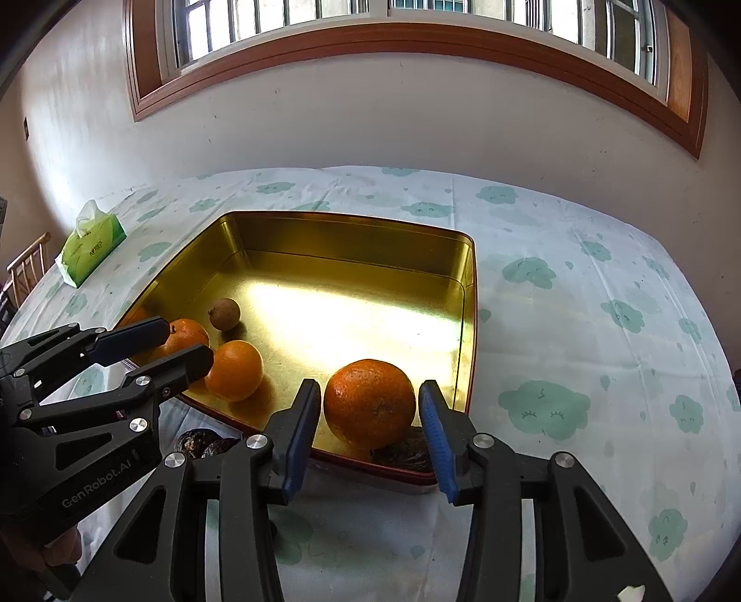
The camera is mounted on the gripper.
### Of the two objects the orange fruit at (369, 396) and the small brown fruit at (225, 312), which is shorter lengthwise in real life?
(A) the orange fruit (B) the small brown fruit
B

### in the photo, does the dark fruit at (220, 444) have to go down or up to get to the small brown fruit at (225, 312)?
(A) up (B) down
A

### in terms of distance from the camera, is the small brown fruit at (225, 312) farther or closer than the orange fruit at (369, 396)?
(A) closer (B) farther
B

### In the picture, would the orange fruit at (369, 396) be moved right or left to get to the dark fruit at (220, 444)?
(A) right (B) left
B

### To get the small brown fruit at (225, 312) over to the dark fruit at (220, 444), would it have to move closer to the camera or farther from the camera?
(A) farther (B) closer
B

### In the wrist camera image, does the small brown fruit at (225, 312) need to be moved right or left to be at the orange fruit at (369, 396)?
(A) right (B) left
A

